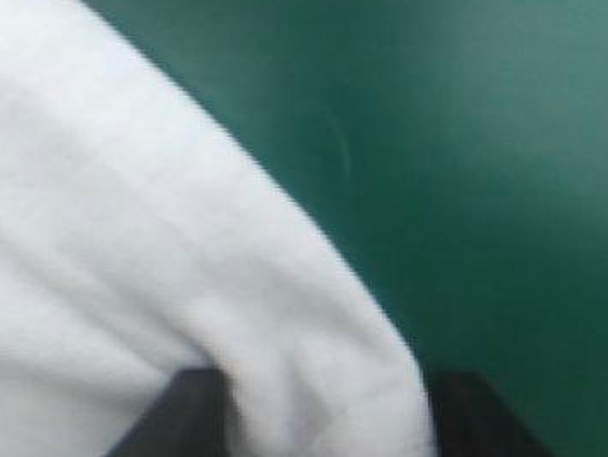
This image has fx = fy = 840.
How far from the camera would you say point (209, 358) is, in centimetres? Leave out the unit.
10.7
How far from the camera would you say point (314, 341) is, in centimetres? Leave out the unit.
10.5
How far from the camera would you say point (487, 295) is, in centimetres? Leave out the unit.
10.6
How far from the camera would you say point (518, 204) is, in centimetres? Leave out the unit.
10.2
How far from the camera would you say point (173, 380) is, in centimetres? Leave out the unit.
11.4
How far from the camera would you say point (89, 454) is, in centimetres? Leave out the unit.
11.2
